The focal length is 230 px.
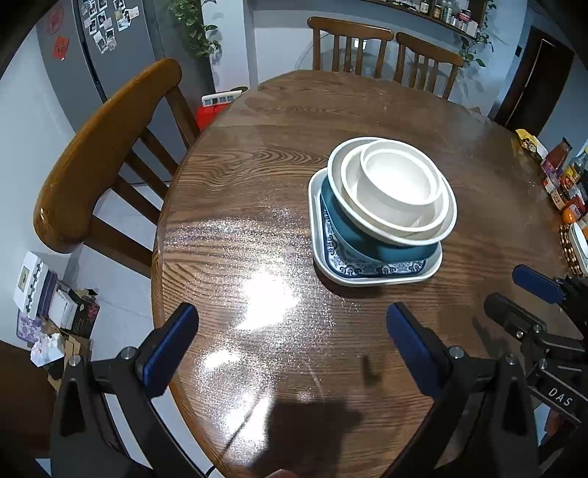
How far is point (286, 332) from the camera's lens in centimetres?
19.5

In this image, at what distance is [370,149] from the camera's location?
19.5 cm

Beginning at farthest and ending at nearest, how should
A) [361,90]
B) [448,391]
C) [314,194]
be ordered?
[361,90] > [314,194] > [448,391]

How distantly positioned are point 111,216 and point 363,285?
1.66 meters

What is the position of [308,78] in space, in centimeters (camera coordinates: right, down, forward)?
(3.4, -41.0, 46.8)

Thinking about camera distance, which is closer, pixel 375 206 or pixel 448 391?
pixel 448 391

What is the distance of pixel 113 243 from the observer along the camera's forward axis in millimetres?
216

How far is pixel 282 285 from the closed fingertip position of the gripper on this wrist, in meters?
0.09

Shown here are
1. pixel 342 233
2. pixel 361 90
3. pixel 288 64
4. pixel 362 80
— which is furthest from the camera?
pixel 288 64

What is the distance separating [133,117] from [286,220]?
32.6 centimetres

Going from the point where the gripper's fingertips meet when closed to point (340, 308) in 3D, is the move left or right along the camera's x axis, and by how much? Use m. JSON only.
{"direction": "right", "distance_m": 0.043}

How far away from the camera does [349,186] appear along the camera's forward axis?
0.19 meters

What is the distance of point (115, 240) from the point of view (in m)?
0.22

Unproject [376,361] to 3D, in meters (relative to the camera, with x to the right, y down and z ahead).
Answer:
(0.077, 0.114, 0.181)

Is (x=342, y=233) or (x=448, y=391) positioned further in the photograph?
(x=342, y=233)

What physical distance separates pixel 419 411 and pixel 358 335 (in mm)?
113

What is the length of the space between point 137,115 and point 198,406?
0.43 meters

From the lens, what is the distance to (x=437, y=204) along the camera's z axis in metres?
0.18

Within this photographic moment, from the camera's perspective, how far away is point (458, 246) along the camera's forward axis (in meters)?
0.24

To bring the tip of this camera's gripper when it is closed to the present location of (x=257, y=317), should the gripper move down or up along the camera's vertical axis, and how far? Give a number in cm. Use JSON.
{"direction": "down", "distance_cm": 3.8}

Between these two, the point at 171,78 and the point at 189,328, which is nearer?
the point at 189,328

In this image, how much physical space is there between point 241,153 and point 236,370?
0.28m

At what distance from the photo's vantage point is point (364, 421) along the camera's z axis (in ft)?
0.50

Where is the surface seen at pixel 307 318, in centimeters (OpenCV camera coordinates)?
(1.1, 7.3, 20.3)

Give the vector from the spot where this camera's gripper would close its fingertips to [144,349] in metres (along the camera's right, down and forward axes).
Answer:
(-0.058, 0.007, -0.066)

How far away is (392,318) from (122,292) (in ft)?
4.28

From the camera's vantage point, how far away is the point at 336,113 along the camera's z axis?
1.234 feet
